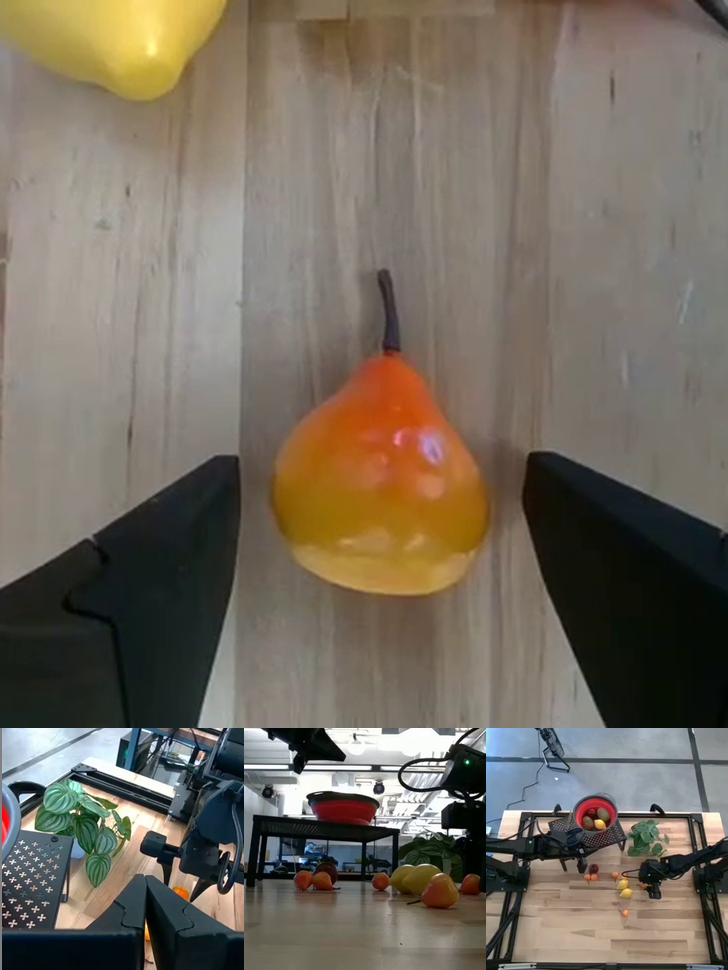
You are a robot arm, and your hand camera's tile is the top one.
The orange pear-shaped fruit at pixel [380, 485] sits 2.1 centimetres from the gripper's fingertips.
